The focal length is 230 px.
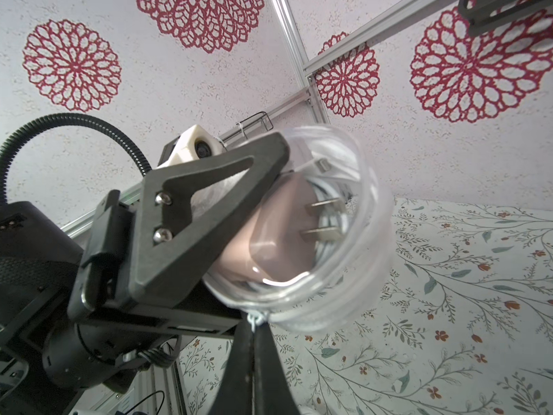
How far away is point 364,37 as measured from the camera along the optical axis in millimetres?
551

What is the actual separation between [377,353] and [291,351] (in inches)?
5.82

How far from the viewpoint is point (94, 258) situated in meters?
0.101

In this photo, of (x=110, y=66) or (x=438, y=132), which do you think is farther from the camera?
(x=438, y=132)

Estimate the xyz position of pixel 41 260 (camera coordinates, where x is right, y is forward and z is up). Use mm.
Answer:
(-136, 121, -29)

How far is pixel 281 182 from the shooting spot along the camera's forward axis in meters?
0.105

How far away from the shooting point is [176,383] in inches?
19.39

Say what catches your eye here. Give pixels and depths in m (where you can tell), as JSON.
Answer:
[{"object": "pink charger", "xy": [269, 243], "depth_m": 0.089}, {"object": "coiled white cable", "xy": [324, 185]}]

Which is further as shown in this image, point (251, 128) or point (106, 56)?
point (251, 128)

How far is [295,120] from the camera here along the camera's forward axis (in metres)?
0.750

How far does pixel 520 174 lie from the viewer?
0.515 m

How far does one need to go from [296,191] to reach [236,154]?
0.037 m

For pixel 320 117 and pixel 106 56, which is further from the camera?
pixel 320 117

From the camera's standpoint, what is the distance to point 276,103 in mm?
684

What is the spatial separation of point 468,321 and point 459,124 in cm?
37.8

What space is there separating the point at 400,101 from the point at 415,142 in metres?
0.104

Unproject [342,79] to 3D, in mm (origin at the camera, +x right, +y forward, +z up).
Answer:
(182, 674, 338)

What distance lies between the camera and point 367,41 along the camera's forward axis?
1.884 ft
